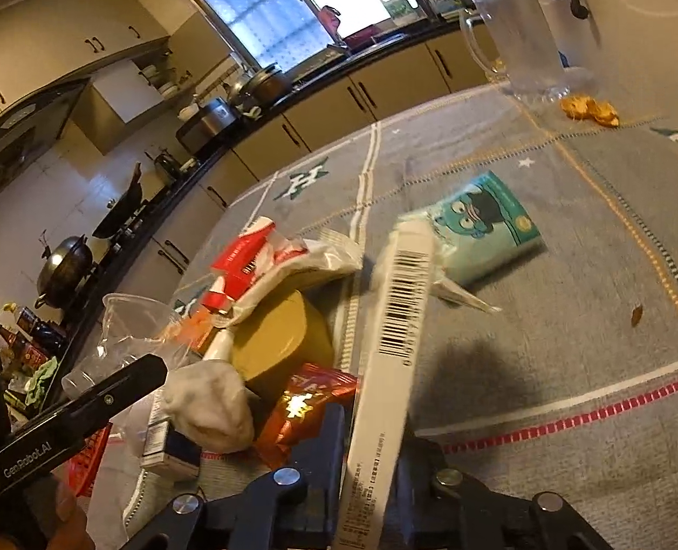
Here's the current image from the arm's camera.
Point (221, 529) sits 0.055 metres from the camera.
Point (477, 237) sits 0.175 metres from the camera.
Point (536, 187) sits 0.216 metres from the camera.
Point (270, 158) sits 1.658 metres from the camera.
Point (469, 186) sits 0.191 metres from the camera.
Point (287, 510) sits 0.064 metres from the camera.
